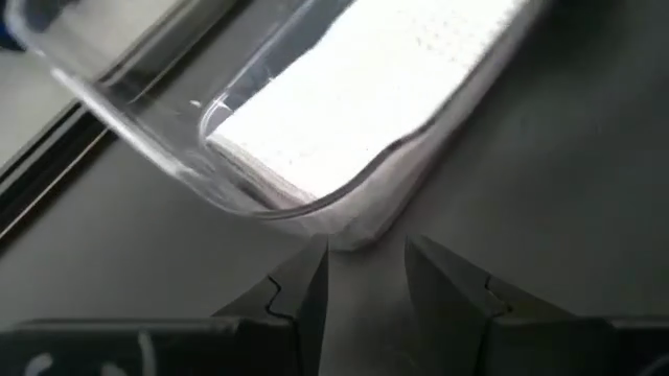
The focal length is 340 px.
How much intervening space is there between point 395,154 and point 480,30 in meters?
0.078

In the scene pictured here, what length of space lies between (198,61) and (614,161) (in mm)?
277

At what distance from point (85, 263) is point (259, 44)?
0.189 metres

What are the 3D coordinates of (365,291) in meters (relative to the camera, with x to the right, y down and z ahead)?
(0.014, 0.051, 0.171)

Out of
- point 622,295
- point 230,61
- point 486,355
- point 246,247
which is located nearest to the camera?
point 486,355

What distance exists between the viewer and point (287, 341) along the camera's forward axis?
2.16 inches

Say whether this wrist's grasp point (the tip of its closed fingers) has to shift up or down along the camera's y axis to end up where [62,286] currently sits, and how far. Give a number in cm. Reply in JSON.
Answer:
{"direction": "down", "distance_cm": 4.0}

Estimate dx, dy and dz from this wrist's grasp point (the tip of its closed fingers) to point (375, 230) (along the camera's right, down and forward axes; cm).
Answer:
(0.8, -0.1, 5.0)

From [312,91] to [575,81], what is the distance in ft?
0.493

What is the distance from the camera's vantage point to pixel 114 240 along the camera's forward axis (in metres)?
0.213

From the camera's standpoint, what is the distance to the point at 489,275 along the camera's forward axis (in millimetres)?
75

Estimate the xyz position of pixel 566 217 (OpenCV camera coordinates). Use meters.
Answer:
(0.112, 0.013, 0.165)

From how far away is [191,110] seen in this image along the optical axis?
242mm

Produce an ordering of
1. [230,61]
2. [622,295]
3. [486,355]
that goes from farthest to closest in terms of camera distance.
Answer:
[230,61] > [622,295] > [486,355]

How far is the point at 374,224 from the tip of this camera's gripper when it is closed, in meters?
0.046

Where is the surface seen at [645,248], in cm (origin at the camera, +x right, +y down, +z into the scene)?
(14.1, 2.6, 15.3)

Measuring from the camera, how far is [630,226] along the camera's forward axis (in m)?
0.158

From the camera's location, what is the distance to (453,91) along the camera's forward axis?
0.496ft

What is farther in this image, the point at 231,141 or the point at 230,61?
the point at 230,61

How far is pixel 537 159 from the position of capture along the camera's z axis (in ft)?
0.583

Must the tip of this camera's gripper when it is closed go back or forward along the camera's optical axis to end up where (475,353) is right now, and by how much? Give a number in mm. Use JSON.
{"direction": "back", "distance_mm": 46}

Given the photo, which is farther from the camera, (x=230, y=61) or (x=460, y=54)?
(x=230, y=61)

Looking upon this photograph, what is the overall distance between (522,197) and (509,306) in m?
0.129

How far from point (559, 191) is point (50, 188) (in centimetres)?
32.6

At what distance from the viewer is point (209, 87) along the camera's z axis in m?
0.247

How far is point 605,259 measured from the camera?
15.5cm

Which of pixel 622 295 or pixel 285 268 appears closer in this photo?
pixel 285 268
